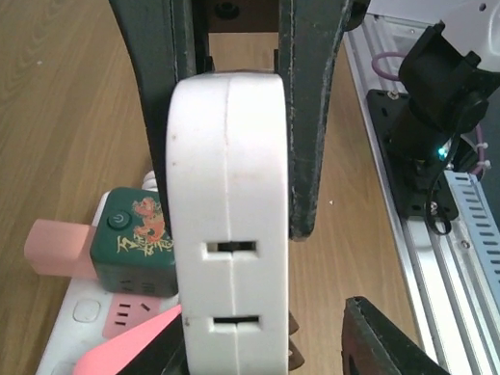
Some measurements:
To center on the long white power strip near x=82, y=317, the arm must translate left.
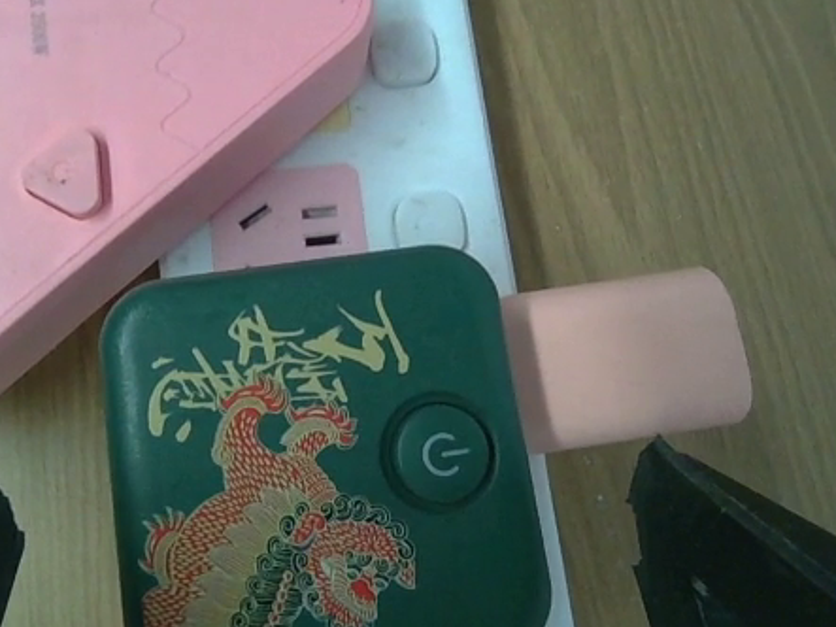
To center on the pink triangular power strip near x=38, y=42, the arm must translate left.
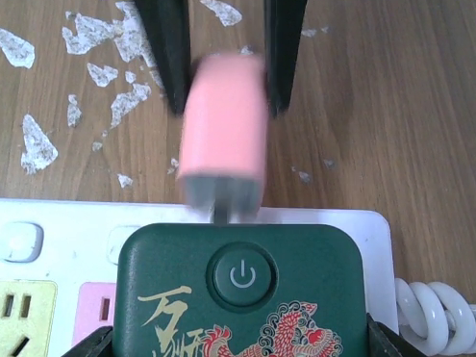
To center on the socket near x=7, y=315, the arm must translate left.
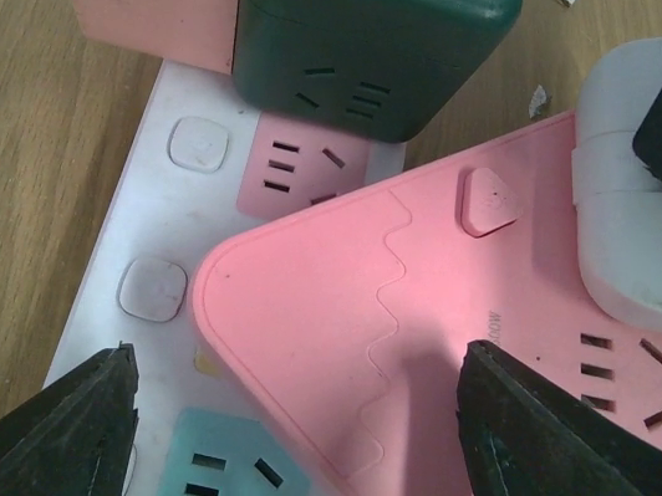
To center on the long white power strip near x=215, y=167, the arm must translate left.
